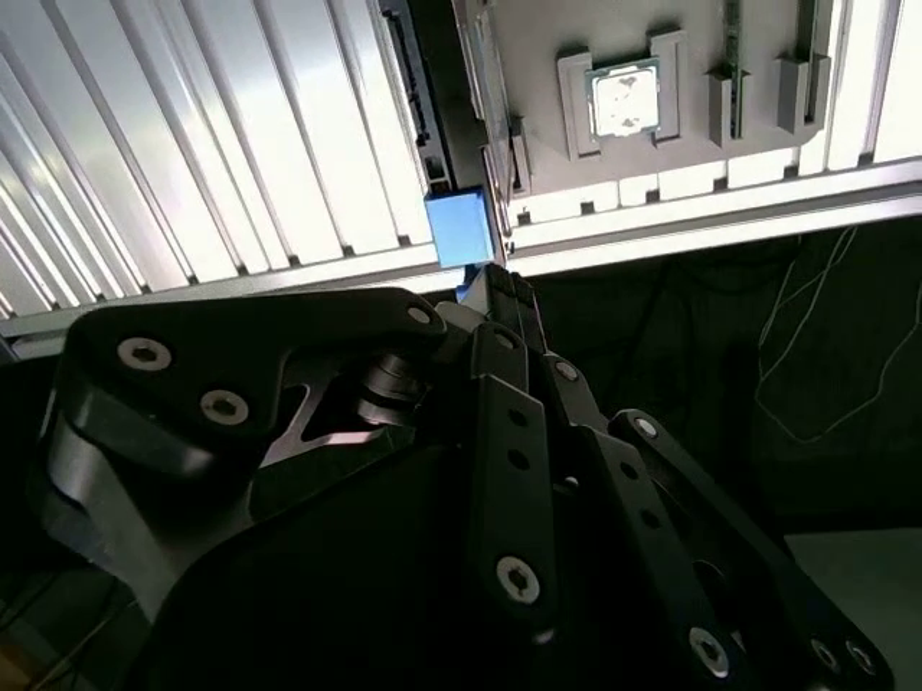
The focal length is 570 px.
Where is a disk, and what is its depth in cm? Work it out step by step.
Position in the image: (457, 229)
Opposite edges: (453, 194), (465, 265)
Span in pixels = sqrt((465 - 453)**2 + (265 - 194)**2) = 72 px
Real span ~ 2.6 cm
Distance from the camera = focal length * real span / span in pixels = 570 * 2.6 / 72 = 20.6 cm
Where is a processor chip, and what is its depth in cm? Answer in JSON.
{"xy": [628, 101], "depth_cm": 30.0}
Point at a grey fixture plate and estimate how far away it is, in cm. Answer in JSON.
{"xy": [549, 38], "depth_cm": 29.6}
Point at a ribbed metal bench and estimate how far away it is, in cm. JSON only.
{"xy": [218, 144], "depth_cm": 34.9}
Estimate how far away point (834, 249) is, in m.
1.217
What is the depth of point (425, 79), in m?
0.178
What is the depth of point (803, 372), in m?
1.382
